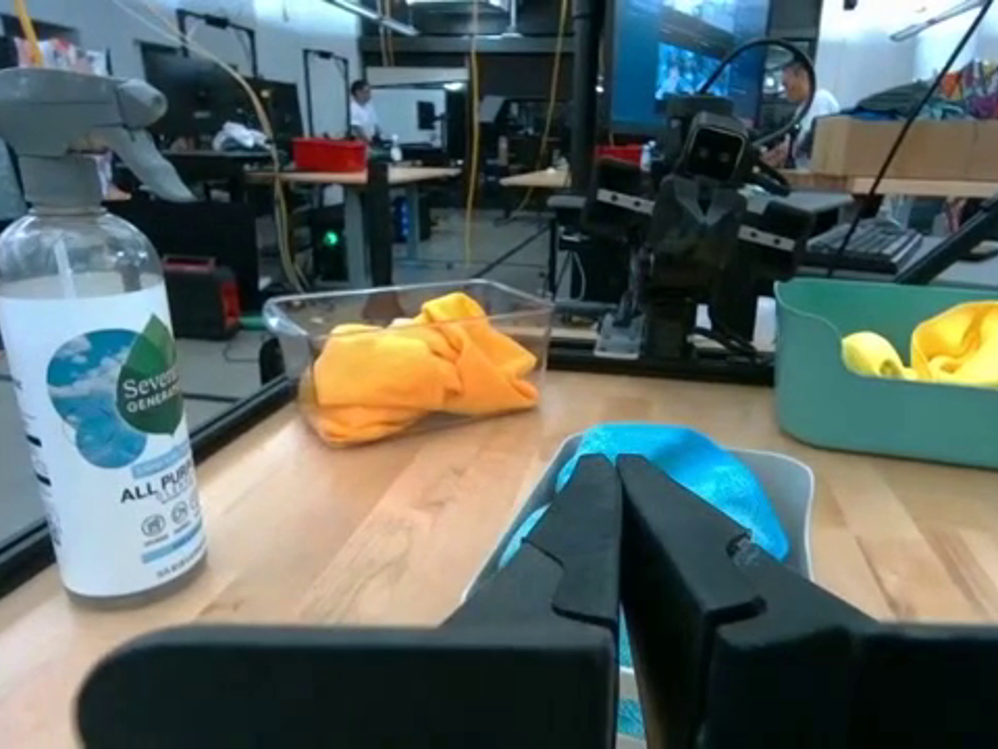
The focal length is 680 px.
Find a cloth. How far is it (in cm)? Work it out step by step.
Location: (396, 373)
Edges: (305, 390), (518, 344)
Size in the image = √((518 - 305)² + (390 - 344)²) = 218 px
True size ≈ 19.4 cm
Distance from the camera = focal length · true size / size in the image = 680 · 19.4 / 218 = 60.5 cm
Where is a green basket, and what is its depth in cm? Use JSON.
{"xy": [942, 423], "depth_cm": 52.0}
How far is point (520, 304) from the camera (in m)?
0.684
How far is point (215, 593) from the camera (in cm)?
37.7
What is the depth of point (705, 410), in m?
0.665
